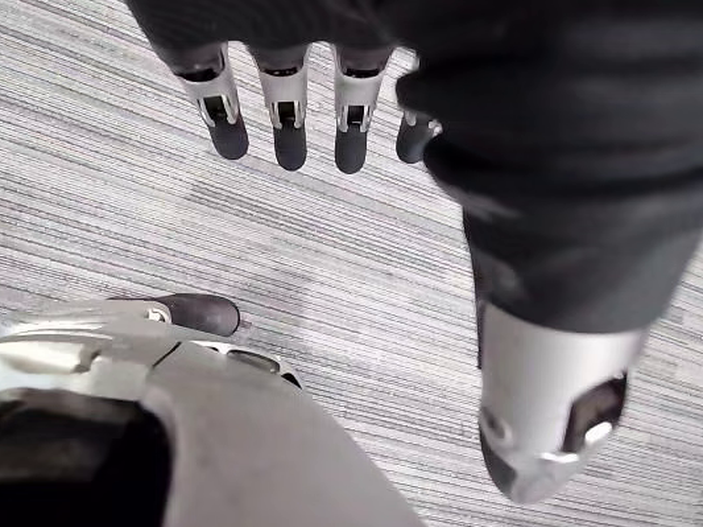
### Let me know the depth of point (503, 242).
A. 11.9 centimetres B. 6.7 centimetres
B.

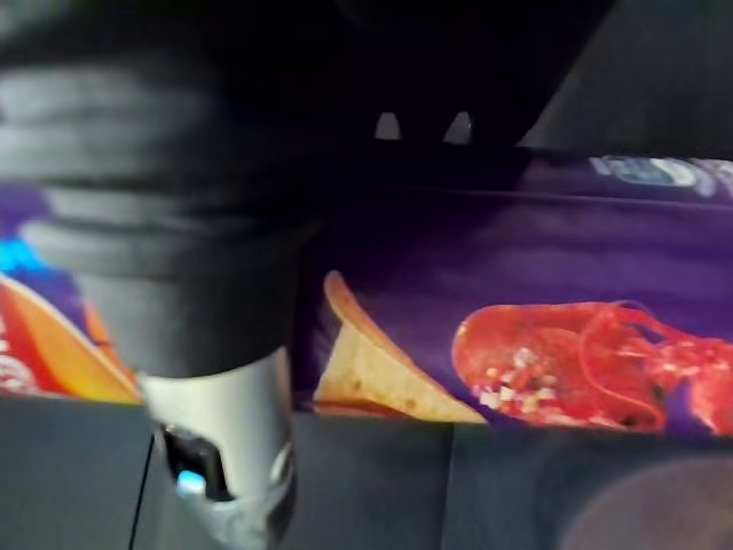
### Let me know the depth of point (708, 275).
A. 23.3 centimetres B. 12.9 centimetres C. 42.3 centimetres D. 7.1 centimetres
D.

